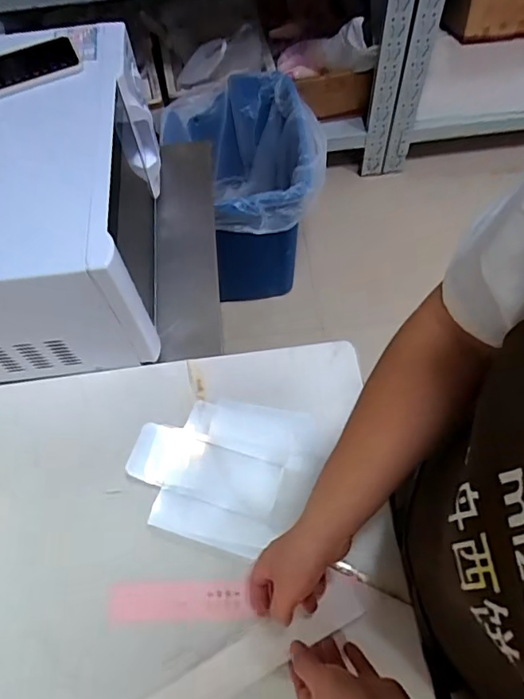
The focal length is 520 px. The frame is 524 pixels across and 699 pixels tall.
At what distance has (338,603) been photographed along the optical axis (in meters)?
0.605

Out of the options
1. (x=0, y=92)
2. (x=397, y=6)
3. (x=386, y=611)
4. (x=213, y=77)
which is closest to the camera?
(x=386, y=611)

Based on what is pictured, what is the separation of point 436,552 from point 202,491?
33.1 cm

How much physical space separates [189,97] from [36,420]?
1.146 m

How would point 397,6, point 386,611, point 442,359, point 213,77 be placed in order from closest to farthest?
point 442,359, point 386,611, point 397,6, point 213,77

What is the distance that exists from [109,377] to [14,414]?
133 mm

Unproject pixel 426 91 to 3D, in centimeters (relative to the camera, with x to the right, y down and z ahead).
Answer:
(53.3, -83.9, 166.3)

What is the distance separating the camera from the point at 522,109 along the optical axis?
182.5 centimetres

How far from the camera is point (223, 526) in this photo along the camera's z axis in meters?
0.652

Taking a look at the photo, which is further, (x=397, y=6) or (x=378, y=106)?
(x=378, y=106)

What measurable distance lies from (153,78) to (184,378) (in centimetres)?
120.7

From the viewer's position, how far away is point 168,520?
65.0cm

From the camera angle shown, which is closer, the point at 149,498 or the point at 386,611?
the point at 386,611

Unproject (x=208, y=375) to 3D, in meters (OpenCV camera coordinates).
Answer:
(-0.076, 0.036, 0.747)

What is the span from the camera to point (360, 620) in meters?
0.599

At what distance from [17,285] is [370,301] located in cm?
176.1

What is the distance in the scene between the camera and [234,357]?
0.762 m

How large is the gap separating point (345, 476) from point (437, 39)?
148.9cm

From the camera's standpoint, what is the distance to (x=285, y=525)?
65.9 centimetres

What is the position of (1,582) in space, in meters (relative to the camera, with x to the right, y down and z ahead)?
(-0.316, 0.281, 0.648)

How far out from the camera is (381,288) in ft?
7.125

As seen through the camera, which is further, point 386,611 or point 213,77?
point 213,77

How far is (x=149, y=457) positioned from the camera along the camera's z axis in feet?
2.234
